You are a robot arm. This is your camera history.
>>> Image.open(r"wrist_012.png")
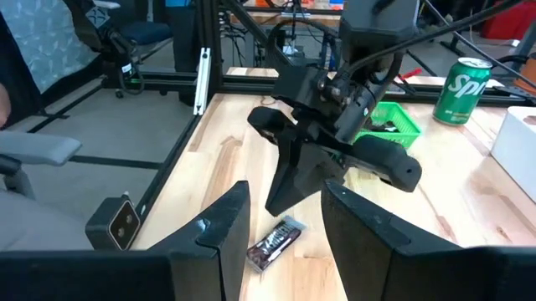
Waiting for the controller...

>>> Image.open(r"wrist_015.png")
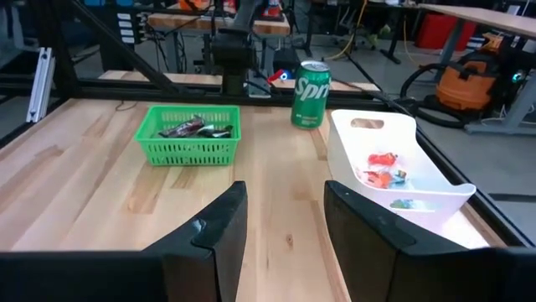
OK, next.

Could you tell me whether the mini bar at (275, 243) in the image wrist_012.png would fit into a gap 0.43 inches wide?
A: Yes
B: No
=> B
